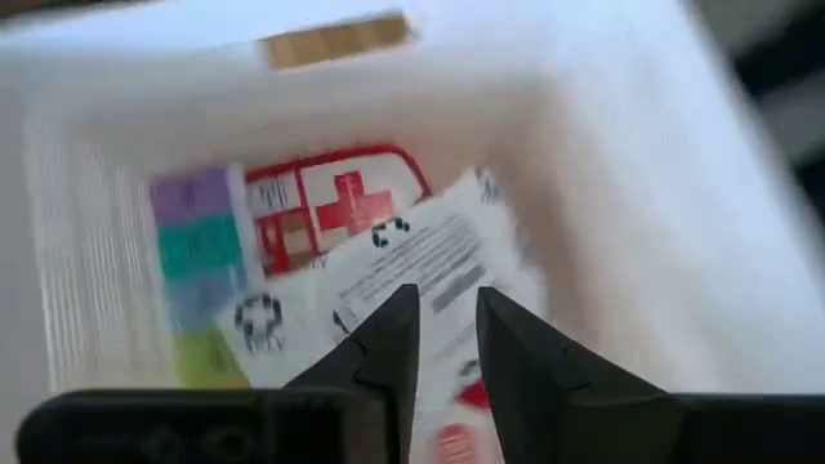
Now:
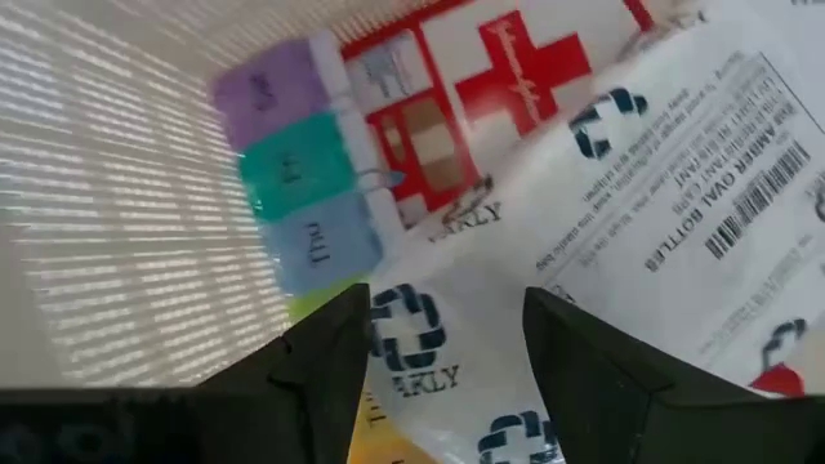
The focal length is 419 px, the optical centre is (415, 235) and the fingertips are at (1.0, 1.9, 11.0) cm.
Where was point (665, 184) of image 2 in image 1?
[413, 268]
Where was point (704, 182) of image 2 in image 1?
[431, 276]
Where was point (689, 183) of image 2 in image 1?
[425, 270]
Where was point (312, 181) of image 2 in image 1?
[210, 253]
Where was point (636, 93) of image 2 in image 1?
[405, 221]
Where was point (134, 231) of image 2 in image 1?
[90, 269]
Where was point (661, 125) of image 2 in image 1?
[415, 239]
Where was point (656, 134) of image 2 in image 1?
[412, 243]
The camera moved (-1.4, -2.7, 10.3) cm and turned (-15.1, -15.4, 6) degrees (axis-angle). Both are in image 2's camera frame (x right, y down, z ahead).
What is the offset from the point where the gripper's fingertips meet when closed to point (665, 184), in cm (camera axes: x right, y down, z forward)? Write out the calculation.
In image 1: (413, 268)
Lens distortion: small
Corrected for the turn = (413, 268) rotated by (15.1, 15.4, -6) degrees = (527, 149)
Disparity in x = 527 - 665 = -138 px
Pixels from centre = 527 - 415 = 112 px
Depth = (focal length · move right - pixels from centre · move ahead) / disparity = (419 · (-1.4) - 112 · 10.3) / (-138) = (-586.6 - 1153.6) / (-138) = -1740.2 / (-138) = 12.6 cm
Right of the camera = (x - centre x) · depth / focal length = (665 - 415) · 12.6 / 419 = 7.5 cm
Down from the camera = (y - centre y) · depth / focal length = (184 - 235) · 12.6 / 419 = -1.5 cm
From the fingertips = (right, down, depth) - fingertips = (7.5, -1.5, 12.6) - (1.0, 1.9, 11.0) = (6.5, -3.4, 1.6) cm
If I closed now, would that point be between the fingertips? no
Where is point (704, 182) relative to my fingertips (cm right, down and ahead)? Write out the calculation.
In image 1: (431, 276)
Lens distortion: small
Corrected for the turn = (431, 276) rotated by (15.1, 15.4, -6) degrees = (548, 155)
Disparity in x = 548 - 704 = -156 px
Pixels from centre = 548 - 415 = 133 px
Depth = (focal length · move right - pixels from centre · move ahead) / disparity = (419 · (-1.4) - 133 · 10.3) / (-156) = (-586.6 - 1369.9) / (-156) = -1956.5 / (-156) = 12.5 cm
Right of the camera = (x - centre x) · depth / focal length = (704 - 415) · 12.5 / 419 = 8.6 cm
Down from the camera = (y - centre y) · depth / focal length = (182 - 235) · 12.5 / 419 = -1.6 cm
From the fingertips = (right, down, depth) - fingertips = (8.6, -1.6, 12.5) - (1.0, 1.9, 11.0) = (7.6, -3.5, 1.5) cm
If I closed now, would that point be between the fingertips? no
